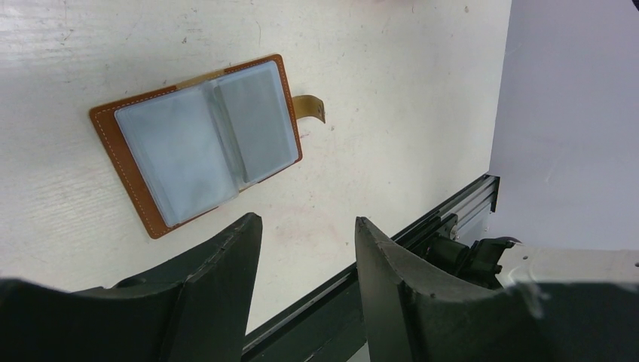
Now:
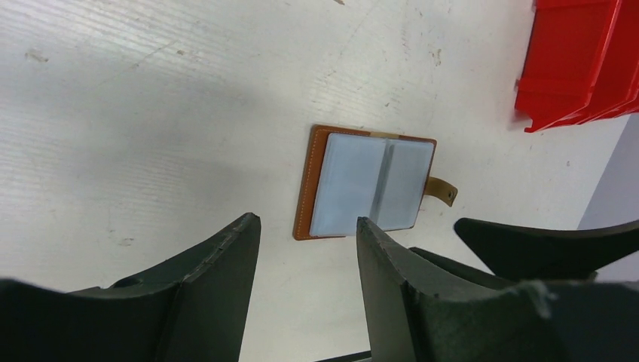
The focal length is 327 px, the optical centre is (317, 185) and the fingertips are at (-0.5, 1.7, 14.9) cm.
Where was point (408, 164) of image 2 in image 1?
[250, 97]
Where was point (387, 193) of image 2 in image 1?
[240, 138]
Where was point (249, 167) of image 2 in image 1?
[32, 197]
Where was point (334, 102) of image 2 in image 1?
[100, 70]
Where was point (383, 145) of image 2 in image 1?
[200, 93]
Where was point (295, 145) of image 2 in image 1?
[79, 144]
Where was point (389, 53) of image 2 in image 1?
out of view
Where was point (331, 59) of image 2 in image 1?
[53, 16]
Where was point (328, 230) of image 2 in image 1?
[189, 211]
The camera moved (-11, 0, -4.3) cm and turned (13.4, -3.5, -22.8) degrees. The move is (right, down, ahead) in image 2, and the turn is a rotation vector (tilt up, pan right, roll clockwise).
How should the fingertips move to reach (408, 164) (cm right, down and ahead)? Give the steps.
In image 1: (250, 97)
Lens distortion: small
Corrected for the turn = (250, 97) rotated by (-13.4, 3.5, 22.8) degrees = (295, 160)
Shift in x = 295 - 408 = -113 px
Pixels from centre = 295 - 317 = -22 px
Depth = (focal length * move right - pixels from centre * move ahead) / shift = (327 * (-11) - (-22) * (-4.3)) / (-113) = (-3597 - 94.6) / (-113) = -3691.6 / (-113) = 32.7 cm
Right of the camera = (x - centre x) * depth / focal length = (408 - 317) * 32.7 / 327 = 9.1 cm
Down from the camera = (y - centre y) * depth / focal length = (164 - 185) * 32.7 / 327 = -2.1 cm
From the fingertips = (right, down, depth) - fingertips = (9.1, -2.1, 32.7) - (-0.5, 1.7, 14.9) = (9.6, -3.8, 17.8) cm
Between the fingers? no
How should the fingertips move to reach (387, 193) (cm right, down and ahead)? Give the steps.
In image 1: (240, 138)
Lens distortion: small
Corrected for the turn = (240, 138) rotated by (-13.4, 3.5, 22.8) degrees = (270, 191)
Shift in x = 270 - 387 = -117 px
Pixels from centre = 270 - 317 = -47 px
Depth = (focal length * move right - pixels from centre * move ahead) / shift = (327 * (-11) - (-47) * (-4.3)) / (-117) = (-3597 - 202.1) / (-117) = -3799.1 / (-117) = 32.5 cm
Right of the camera = (x - centre x) * depth / focal length = (387 - 317) * 32.5 / 327 = 7.0 cm
Down from the camera = (y - centre y) * depth / focal length = (193 - 185) * 32.5 / 327 = 0.8 cm
From the fingertips = (right, down, depth) - fingertips = (7.0, 0.8, 32.5) - (-0.5, 1.7, 14.9) = (7.5, -0.9, 17.6) cm
Between the fingers? no
